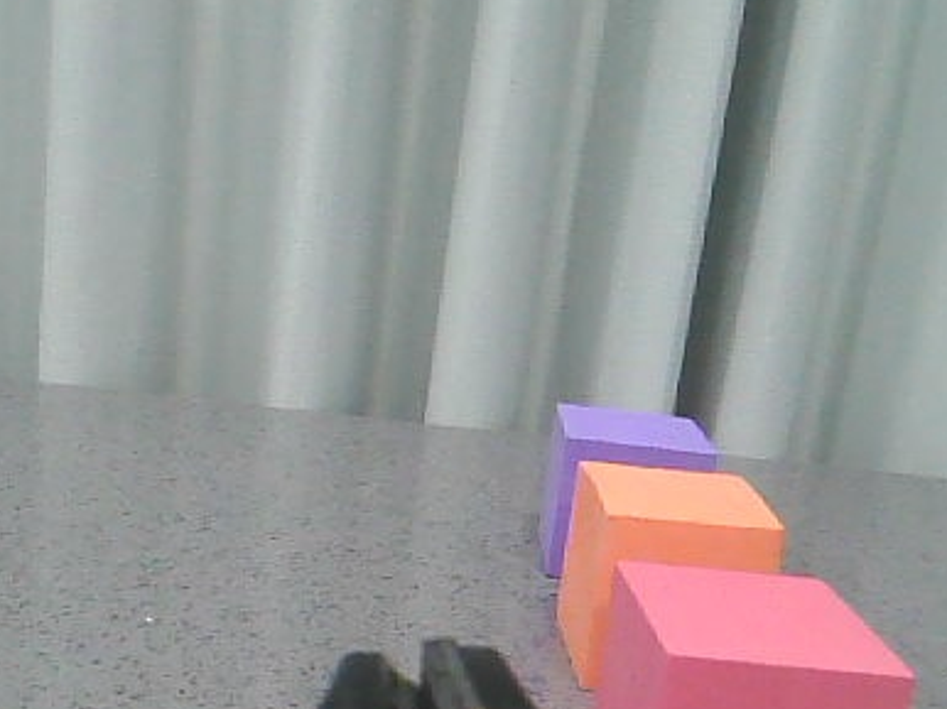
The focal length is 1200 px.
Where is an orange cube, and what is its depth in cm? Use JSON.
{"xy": [666, 516], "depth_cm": 38.5}
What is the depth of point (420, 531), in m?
0.531
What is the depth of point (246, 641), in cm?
40.5
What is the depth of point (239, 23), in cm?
68.1
